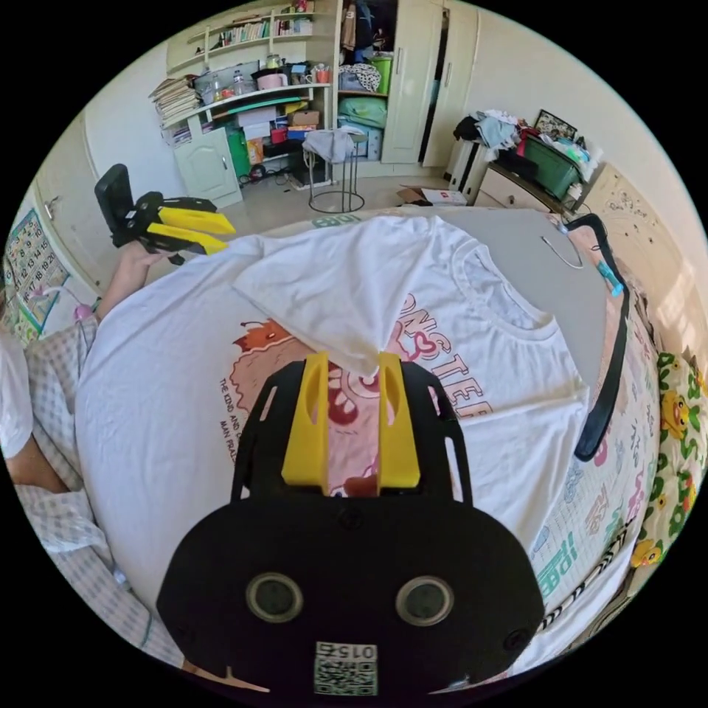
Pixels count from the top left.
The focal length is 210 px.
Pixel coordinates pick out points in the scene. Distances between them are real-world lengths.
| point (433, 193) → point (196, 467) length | 186.2 centimeters |
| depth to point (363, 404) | 21.0 centimeters |
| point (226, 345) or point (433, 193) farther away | point (433, 193) |
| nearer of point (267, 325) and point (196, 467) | point (196, 467) |
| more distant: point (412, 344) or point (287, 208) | point (287, 208) |
